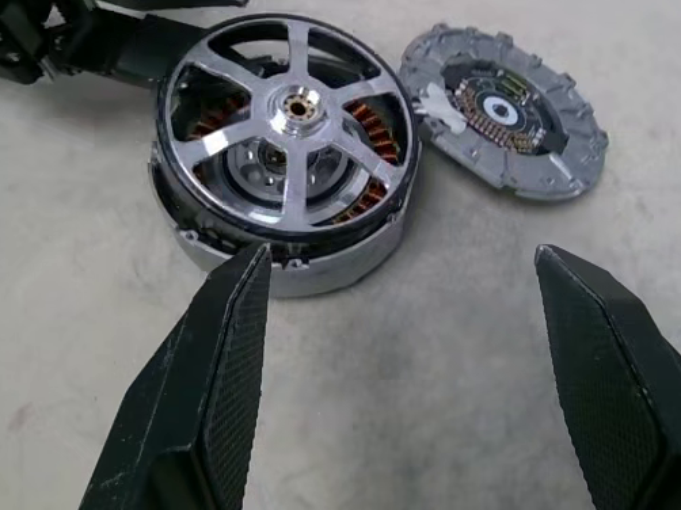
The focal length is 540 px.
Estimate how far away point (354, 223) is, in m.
0.155
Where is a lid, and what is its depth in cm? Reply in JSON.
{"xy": [510, 124], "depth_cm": 20.8}
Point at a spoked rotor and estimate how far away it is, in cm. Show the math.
Position in the image: (288, 139)
Endpoints: (156, 122), (413, 187)
Size in pixels = √((413 - 156)² + (187 - 122)²) = 265 px
Physical size ≈ 8.0 cm
Depth = focal length × physical size / size in pixels = 540 × 8.0 / 265 = 16.3 cm
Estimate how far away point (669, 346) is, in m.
0.073
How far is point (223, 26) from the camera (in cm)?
17.2
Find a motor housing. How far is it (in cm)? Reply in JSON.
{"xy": [327, 255], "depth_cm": 15.7}
